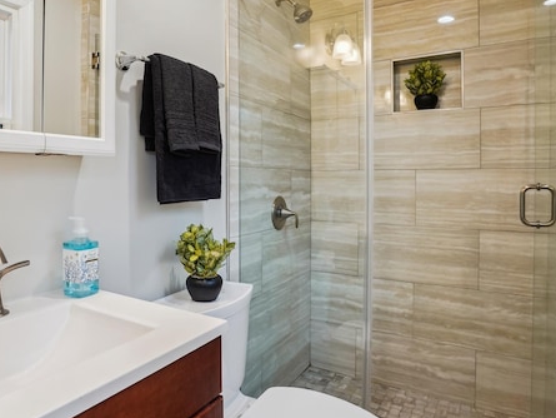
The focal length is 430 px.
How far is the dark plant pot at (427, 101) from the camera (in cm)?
229.9
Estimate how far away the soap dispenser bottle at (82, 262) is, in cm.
108.8
